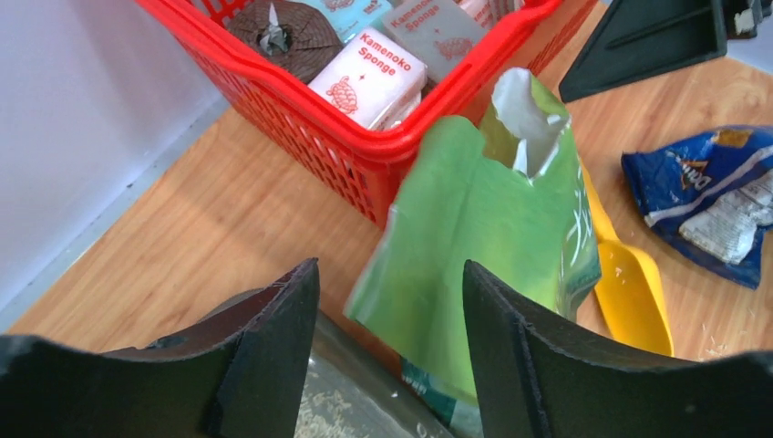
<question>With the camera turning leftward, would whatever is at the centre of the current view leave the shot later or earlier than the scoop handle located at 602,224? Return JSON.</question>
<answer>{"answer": "later"}</answer>
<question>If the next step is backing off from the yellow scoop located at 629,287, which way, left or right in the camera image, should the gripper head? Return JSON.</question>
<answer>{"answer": "left"}</answer>
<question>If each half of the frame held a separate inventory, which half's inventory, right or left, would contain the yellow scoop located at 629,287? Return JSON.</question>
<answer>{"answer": "right"}</answer>
